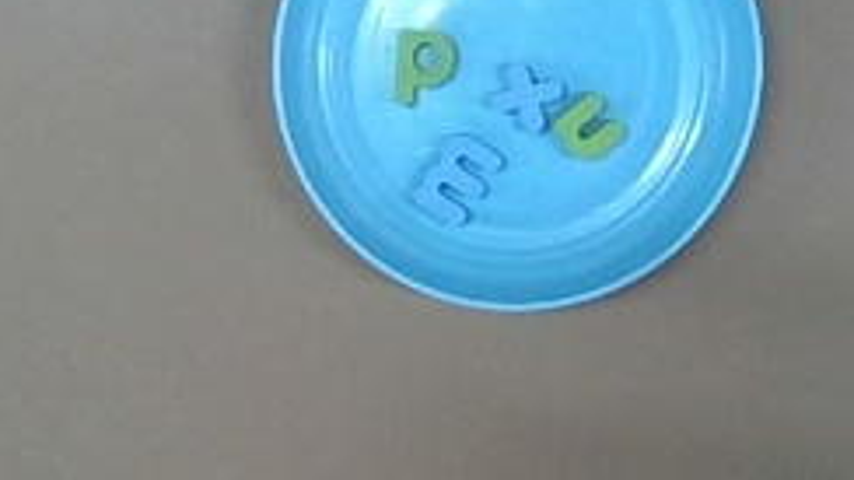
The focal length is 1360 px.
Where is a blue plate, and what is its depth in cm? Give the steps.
Position in the image: (519, 43)
Endpoints: (274, 66), (761, 66)
Apparent size = 761 - 274 = 487 px
Physical size ≈ 19.8 cm
Depth = focal length * physical size / apparent size = 1360 * 19.8 / 487 = 55.3 cm
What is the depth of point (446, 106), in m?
0.572
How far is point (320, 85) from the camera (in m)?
0.566
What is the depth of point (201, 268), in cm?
59.2
